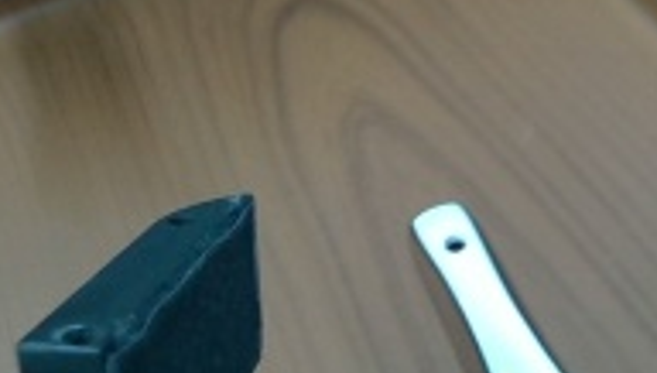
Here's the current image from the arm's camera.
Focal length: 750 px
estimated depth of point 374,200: 9.5 inches
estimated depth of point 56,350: 2.7 inches
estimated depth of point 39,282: 9.9 inches
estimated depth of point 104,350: 2.6 inches
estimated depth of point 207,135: 10.8 inches
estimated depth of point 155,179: 10.5 inches
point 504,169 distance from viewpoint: 9.4 inches
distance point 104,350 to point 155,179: 8.0 inches
